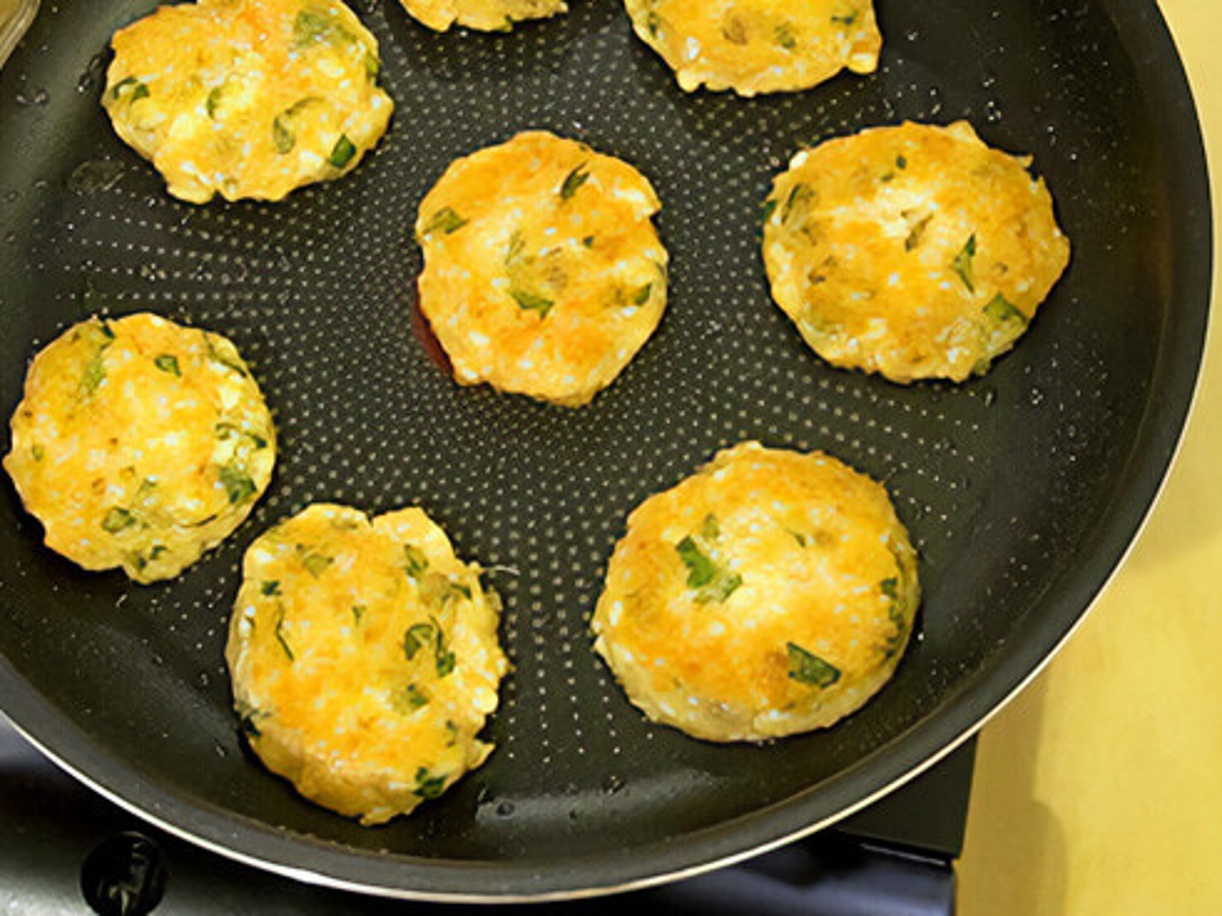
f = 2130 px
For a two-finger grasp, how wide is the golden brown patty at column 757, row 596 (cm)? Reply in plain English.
The estimated width of the golden brown patty at column 757, row 596 is 6.4 centimeters.

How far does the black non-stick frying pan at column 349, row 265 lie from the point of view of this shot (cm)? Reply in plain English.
The z-distance from the camera to the black non-stick frying pan at column 349, row 265 is 46.8 centimeters.

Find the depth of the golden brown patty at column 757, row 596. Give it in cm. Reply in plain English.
Relative to the camera, the golden brown patty at column 757, row 596 sits at a depth of 42.0 centimeters.

